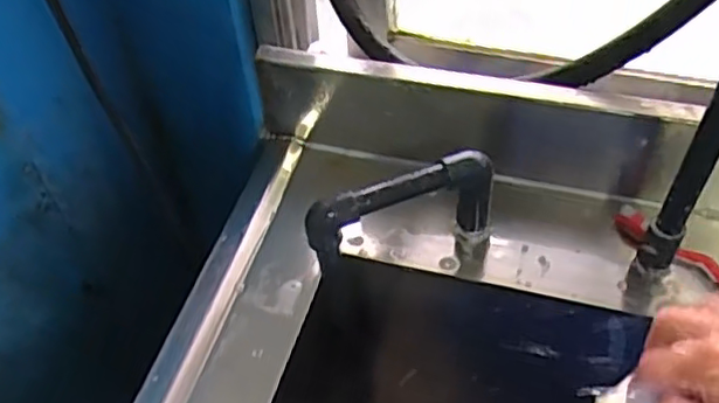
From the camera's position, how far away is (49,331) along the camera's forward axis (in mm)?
697

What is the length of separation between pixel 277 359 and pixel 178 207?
1.014ft

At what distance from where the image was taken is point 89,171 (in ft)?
2.316

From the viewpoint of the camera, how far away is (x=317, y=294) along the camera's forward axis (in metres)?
0.599

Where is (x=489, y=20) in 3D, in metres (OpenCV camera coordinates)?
(0.132, -0.185, 0.735)

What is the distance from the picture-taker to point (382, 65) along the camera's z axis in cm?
67.6

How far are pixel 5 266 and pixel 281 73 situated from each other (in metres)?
0.299

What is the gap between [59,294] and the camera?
700 mm

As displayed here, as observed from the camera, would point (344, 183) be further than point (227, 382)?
Yes

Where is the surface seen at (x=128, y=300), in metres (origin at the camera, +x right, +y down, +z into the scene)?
(-0.252, 0.108, 0.783)

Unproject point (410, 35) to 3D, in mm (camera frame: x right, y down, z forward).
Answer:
(54, -173, 754)

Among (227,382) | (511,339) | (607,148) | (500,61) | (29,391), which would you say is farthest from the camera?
(511,339)

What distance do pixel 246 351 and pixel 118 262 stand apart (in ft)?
0.869

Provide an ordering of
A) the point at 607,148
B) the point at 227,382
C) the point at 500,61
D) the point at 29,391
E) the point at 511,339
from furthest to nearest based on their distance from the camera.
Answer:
the point at 511,339, the point at 500,61, the point at 29,391, the point at 607,148, the point at 227,382

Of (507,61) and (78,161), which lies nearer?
(78,161)

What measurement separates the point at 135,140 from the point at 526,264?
1.410ft

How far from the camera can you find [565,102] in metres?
0.598

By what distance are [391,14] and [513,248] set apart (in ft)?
0.926

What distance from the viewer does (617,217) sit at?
624 mm

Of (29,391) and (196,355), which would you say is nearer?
(196,355)

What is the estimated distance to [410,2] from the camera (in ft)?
2.385

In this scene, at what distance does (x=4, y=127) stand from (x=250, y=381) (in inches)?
11.39

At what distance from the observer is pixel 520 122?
2.190 ft
